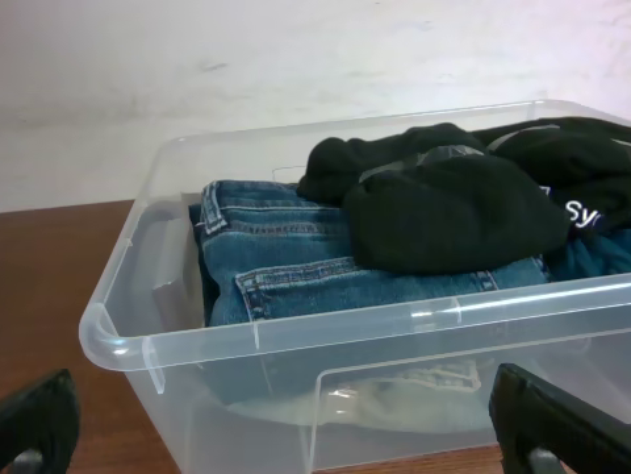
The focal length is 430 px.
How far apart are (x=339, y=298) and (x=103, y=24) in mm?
476

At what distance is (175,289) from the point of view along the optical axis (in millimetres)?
266

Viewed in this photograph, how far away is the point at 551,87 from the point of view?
0.611 metres

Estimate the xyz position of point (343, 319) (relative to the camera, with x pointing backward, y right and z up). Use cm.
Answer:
(-17.6, 1.1, -3.4)

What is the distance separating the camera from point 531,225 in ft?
0.801

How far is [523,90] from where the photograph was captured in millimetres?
608

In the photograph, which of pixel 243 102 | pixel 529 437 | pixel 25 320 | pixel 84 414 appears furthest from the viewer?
pixel 243 102

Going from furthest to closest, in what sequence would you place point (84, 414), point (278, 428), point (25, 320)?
point (25, 320) > point (84, 414) > point (278, 428)

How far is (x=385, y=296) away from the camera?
0.768 ft

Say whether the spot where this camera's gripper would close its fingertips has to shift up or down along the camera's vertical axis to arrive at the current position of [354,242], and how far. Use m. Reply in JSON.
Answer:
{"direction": "up", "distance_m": 0.031}

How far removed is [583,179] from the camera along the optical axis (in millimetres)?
265

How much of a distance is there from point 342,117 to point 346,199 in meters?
0.353

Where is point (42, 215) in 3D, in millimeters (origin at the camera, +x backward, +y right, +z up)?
(-578, -387, 31)

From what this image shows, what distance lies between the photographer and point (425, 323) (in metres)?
0.181

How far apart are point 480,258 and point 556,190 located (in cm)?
8.0

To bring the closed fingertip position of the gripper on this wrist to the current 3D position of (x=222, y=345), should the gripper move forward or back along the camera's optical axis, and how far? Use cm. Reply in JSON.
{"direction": "forward", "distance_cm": 7.6}

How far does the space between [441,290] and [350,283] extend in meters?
0.051

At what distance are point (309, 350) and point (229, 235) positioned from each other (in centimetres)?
10.1

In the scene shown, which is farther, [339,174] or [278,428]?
[339,174]

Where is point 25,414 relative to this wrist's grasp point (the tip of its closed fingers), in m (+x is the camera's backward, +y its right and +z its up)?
(0.022, -0.045, 0.002)

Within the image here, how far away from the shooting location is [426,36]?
21.77 inches

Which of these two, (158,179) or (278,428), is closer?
(278,428)

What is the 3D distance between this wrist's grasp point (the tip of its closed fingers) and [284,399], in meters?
0.122

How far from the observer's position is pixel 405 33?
1.800ft

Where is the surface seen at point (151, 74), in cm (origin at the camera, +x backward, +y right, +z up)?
(-53.1, -20.9, 20.8)

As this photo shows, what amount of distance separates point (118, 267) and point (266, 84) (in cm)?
40.8

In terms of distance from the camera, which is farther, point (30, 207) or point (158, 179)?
point (30, 207)
